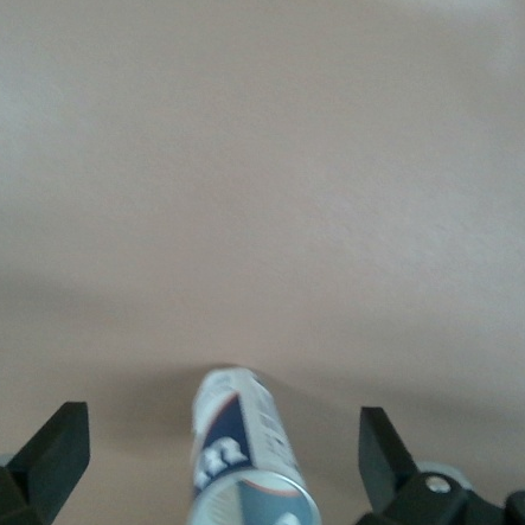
**Quick one: fingertip distance to the can at pixel (232, 481)? [mm] Roughly is fine. Tell me briefly.**
122 mm away.

